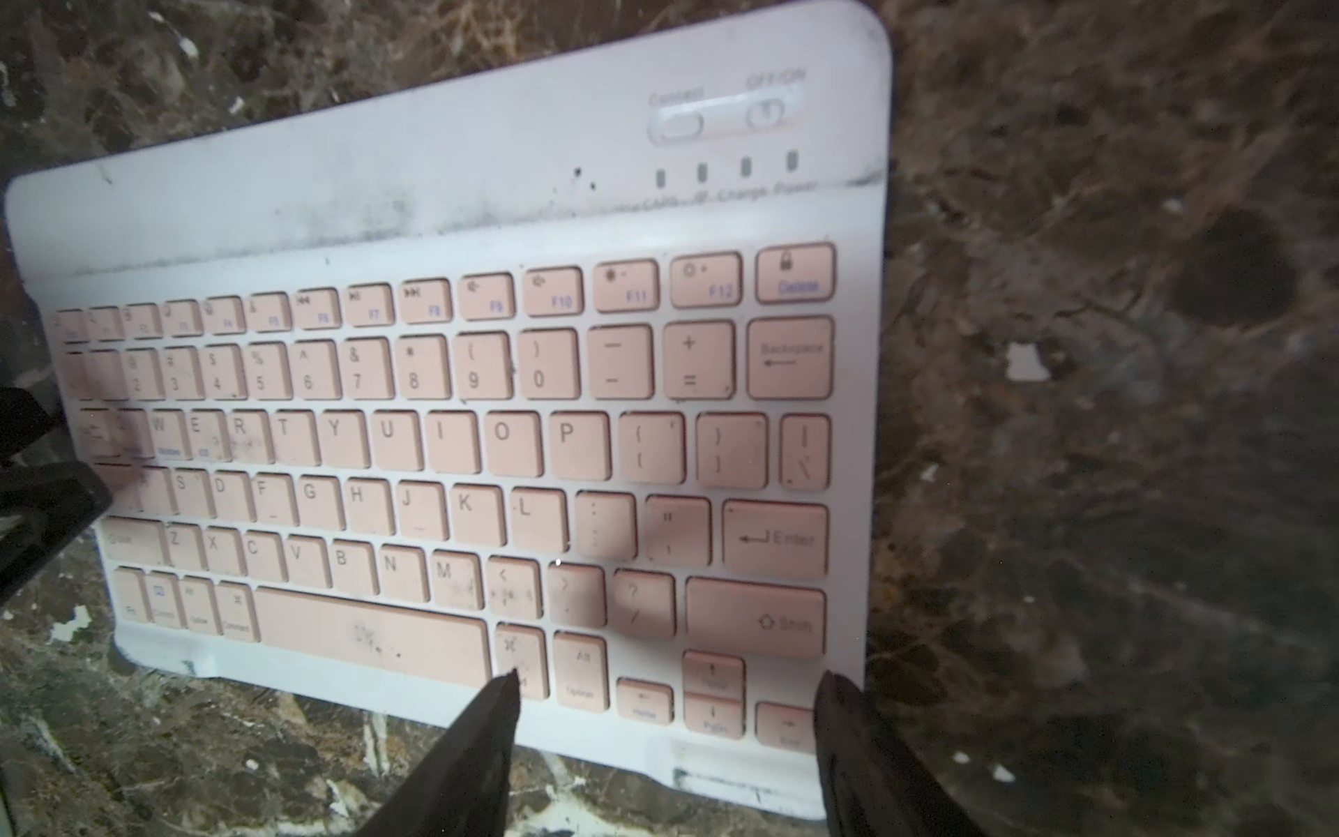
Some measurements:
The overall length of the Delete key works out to 0.014 m.
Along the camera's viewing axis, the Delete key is 0.087 m out.
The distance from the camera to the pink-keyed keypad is 0.114 m.
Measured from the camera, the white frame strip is 0.106 m away.
